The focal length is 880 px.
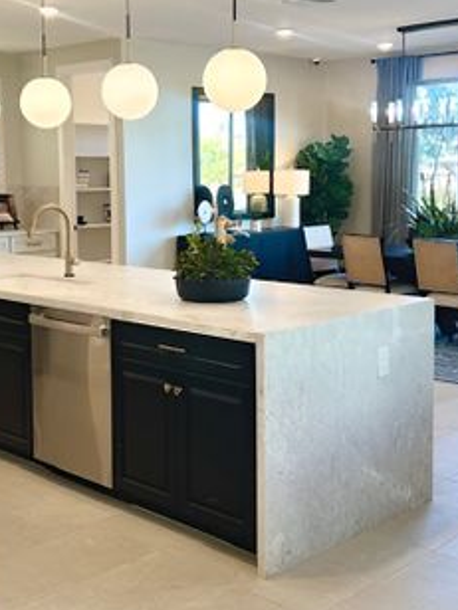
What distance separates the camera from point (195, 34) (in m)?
7.63

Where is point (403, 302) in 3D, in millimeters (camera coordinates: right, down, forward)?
(740, -16, 3760)

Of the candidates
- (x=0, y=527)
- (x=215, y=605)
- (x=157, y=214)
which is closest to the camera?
(x=215, y=605)

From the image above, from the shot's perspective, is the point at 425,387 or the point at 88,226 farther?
the point at 88,226

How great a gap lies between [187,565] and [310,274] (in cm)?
561

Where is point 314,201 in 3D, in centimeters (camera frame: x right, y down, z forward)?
(91, -112, 939)

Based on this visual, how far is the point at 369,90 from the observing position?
30.9 ft

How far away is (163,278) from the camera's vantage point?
4.60 m

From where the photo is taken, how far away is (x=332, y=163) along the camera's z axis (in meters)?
9.33

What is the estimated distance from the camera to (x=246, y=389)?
3213 mm

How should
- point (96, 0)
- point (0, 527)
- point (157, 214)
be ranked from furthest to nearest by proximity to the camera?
point (157, 214) → point (96, 0) → point (0, 527)

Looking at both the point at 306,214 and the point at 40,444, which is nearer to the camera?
the point at 40,444

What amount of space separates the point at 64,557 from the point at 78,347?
3.03 feet

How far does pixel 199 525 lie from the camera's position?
3.55 metres

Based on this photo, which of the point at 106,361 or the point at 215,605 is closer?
the point at 215,605

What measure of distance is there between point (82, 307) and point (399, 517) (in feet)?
5.29

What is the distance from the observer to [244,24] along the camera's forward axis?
23.4ft

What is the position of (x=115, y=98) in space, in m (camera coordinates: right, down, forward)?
(-0.60, -1.10, 4.58)

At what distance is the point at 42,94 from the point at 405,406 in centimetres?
283

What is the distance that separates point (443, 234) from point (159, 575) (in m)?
4.75

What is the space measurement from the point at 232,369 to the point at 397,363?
81cm

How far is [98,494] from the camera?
13.3 ft

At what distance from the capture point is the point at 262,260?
828 cm
